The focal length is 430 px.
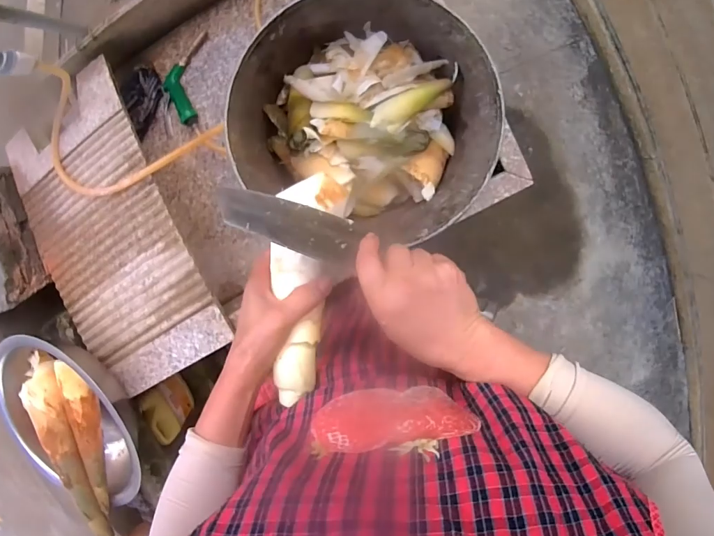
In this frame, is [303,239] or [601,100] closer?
[303,239]

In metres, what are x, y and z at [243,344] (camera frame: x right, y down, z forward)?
(-0.101, 0.067, 0.367)

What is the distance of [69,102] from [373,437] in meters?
0.729

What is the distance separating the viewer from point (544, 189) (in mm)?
1216

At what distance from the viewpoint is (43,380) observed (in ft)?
1.916

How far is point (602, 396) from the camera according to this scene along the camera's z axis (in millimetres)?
294

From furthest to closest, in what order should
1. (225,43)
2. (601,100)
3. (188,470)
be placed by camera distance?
(601,100) > (225,43) > (188,470)

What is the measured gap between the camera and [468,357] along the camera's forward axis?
323 millimetres

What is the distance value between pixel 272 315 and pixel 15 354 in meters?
0.633

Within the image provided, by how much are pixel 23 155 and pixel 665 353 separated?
2033 mm

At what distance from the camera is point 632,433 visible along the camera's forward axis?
0.271 meters

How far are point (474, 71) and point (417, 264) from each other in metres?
0.280

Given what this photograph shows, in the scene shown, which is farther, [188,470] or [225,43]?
[225,43]

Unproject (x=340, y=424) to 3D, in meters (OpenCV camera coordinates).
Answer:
(-0.013, 0.116, 0.306)

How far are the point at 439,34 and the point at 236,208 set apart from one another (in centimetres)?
34.0

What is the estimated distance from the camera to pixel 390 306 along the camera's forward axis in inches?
13.06

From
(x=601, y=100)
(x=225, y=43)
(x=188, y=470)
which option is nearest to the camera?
(x=188, y=470)

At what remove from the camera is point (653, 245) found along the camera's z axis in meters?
1.273

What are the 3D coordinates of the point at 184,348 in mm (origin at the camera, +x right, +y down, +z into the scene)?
(-283, 130, 652)

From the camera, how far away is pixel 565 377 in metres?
0.306

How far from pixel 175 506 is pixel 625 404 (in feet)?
1.311

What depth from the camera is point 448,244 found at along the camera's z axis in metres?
1.312
